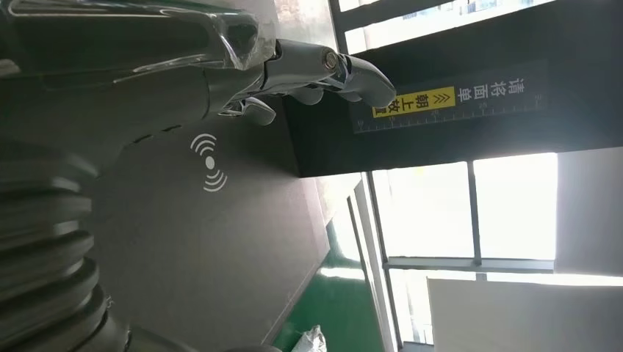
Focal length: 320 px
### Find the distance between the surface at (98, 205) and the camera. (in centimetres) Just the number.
16

